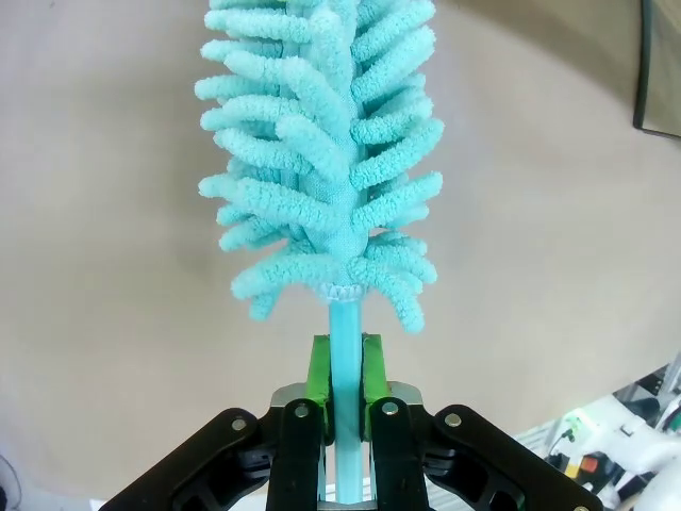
The z-distance from the camera to point (630, 311) is 45.6 cm.
Point (198, 305) is at a depth of 23.1 cm.
The distance from the camera to point (636, 202) is 37.4 cm.
Point (114, 480) has a depth from the camera of 24.8 cm.
Measured from the camera, point (587, 181) is 32.5 cm away.
Point (114, 480) lies at a distance from point (630, 311) of about 65.5 cm.
